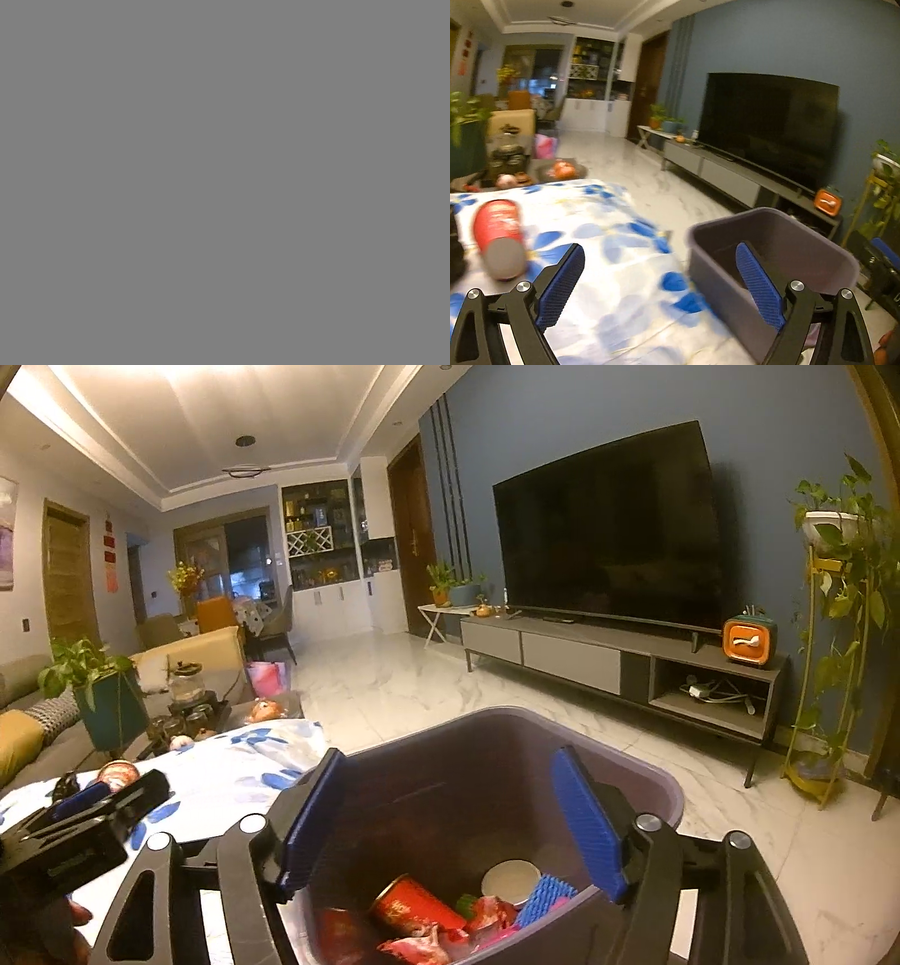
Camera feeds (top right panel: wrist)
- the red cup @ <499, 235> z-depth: 4.9 in
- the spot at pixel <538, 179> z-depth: 24.3 in
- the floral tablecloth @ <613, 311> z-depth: 5.5 in
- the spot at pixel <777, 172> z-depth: 58.0 in
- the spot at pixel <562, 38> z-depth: 122.5 in
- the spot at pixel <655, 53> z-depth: 126.0 in
